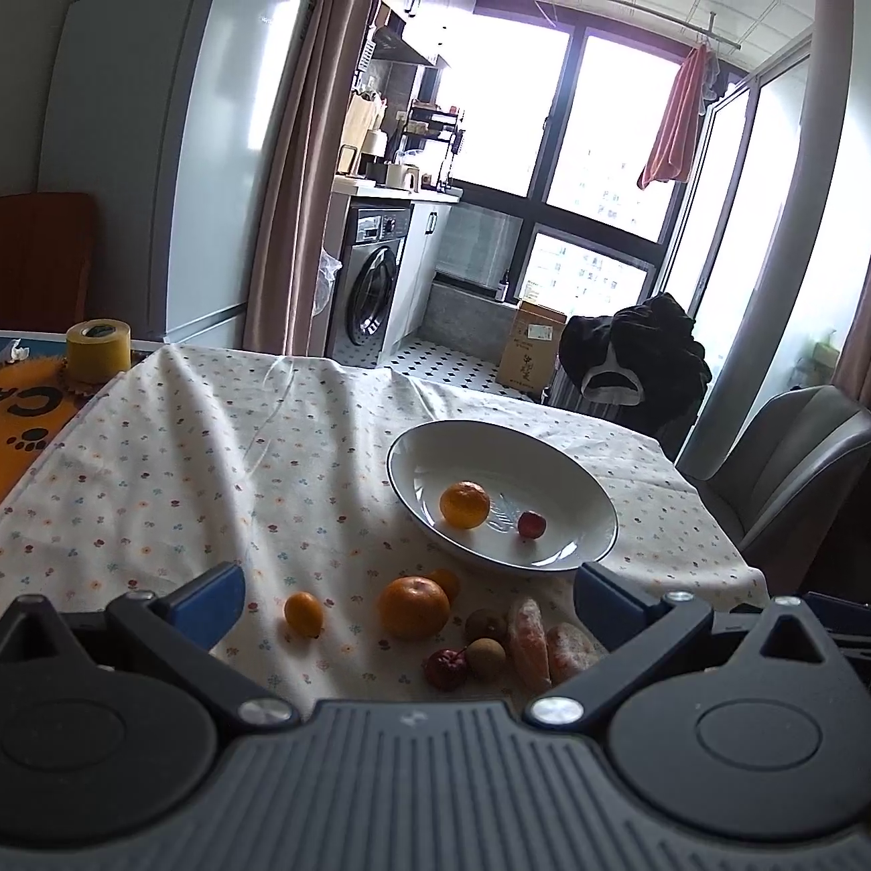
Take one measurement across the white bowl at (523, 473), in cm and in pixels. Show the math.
Real size ≈ 20.3 cm
Opposite edges: (389, 450), (610, 547)
Apparent size = sqrt((610 - 389)^2 + (547 - 450)^2) = 241 px
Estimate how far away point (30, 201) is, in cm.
80.3
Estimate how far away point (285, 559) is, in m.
0.342
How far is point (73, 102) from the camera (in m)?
0.760
